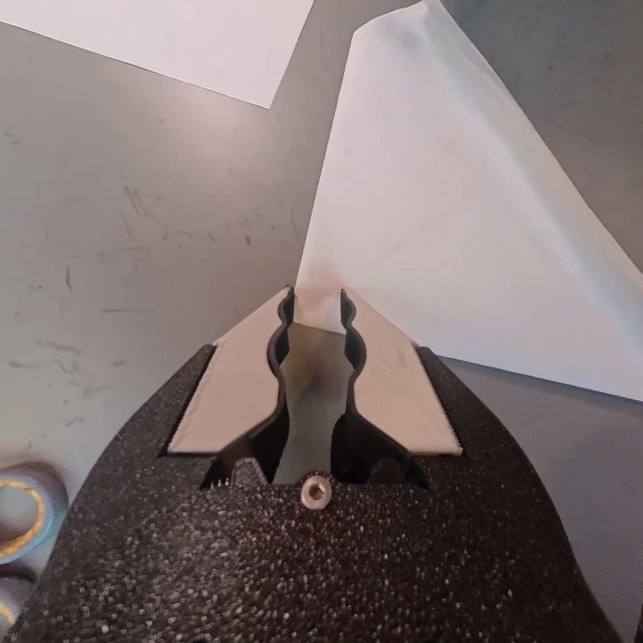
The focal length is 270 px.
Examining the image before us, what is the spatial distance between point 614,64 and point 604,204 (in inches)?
3.87

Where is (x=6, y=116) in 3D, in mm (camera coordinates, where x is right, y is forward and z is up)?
(-193, 166, 126)

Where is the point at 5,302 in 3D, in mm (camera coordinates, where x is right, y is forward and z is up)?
(-178, 152, 11)

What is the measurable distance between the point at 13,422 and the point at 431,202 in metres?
0.263

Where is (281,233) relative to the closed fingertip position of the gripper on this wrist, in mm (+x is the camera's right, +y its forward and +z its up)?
(-23, 7, 37)

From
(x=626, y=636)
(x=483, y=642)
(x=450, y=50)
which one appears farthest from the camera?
(x=450, y=50)

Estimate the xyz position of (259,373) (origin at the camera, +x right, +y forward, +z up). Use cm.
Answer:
(-1.9, 8.4, -1.6)

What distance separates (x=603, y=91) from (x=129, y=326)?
1.066 ft

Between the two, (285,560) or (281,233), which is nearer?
(285,560)

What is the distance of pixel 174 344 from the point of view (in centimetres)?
15.1

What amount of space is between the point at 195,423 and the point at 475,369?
14.4cm

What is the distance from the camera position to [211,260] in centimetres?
15.7

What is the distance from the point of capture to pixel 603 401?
0.488ft

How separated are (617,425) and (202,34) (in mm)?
341

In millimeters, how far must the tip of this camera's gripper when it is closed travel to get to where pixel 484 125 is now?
149

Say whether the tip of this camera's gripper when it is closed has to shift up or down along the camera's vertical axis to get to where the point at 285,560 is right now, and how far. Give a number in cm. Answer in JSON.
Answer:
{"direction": "down", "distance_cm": 5.3}

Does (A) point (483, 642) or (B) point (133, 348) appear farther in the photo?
(B) point (133, 348)

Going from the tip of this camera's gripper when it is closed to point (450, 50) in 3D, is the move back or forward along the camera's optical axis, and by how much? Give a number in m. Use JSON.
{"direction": "forward", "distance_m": 0.022}

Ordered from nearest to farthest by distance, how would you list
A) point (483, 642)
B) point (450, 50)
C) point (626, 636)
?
1. point (483, 642)
2. point (626, 636)
3. point (450, 50)

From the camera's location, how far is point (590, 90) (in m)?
0.172

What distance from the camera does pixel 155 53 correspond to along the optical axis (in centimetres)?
17.2

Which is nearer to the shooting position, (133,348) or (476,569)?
(476,569)

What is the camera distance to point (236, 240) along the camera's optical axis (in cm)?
15.9

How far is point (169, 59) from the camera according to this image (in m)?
0.172

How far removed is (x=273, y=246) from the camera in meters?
0.159

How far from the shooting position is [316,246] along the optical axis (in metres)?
0.159

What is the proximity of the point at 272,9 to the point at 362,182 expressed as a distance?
134 mm
